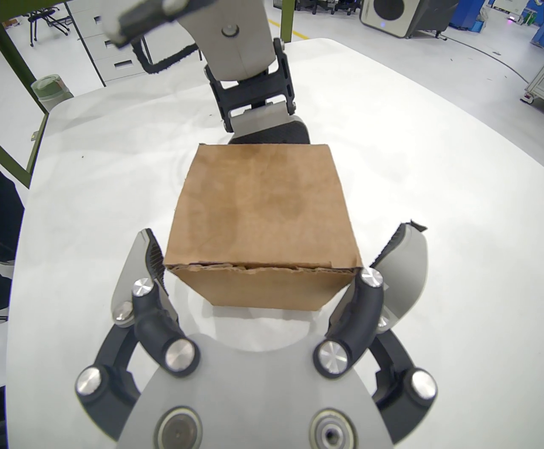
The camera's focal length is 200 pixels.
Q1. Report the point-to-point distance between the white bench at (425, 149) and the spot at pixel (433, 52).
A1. It comes to 3477 millimeters.

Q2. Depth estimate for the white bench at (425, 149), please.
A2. It's about 233 millimeters away.

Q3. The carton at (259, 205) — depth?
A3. Somewhere near 94 millimeters.

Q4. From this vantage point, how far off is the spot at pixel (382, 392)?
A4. That's 64 millimeters.

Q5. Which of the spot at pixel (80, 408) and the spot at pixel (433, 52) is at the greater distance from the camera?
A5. I'd go with the spot at pixel (433, 52).

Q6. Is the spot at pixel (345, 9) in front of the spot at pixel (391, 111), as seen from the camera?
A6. No.

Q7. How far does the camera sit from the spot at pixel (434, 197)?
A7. The camera is 195 millimeters from the spot at pixel (434, 197).

